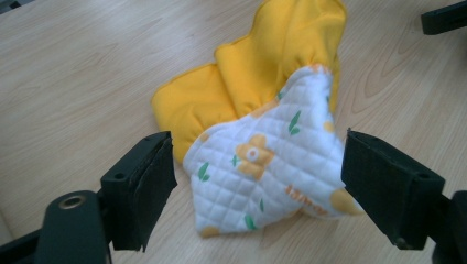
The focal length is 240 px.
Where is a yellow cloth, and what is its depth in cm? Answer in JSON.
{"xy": [218, 91], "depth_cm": 20.5}
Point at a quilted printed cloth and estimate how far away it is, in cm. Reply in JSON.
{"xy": [263, 161], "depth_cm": 15.6}
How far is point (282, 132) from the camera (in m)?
0.15
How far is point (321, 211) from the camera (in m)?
0.13
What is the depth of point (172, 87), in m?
0.21
